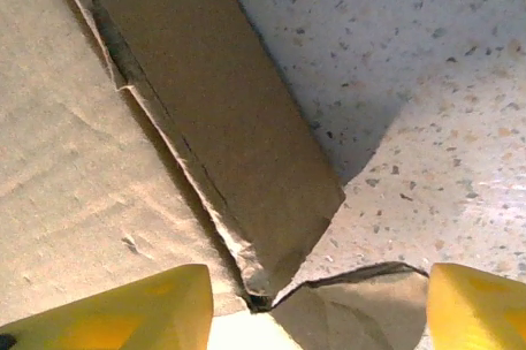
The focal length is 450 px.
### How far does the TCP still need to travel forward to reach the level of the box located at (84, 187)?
I'd say 51 millimetres.

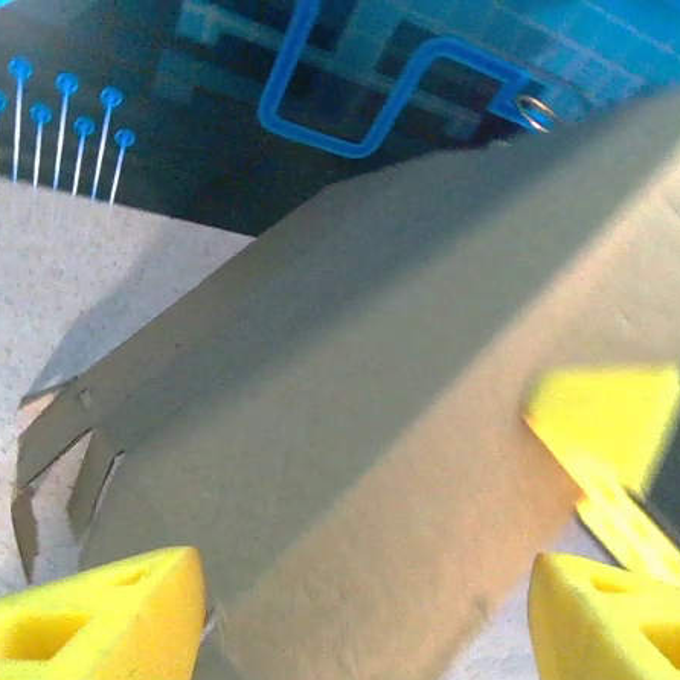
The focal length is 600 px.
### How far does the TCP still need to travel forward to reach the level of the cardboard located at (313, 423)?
I'd say 90 millimetres.

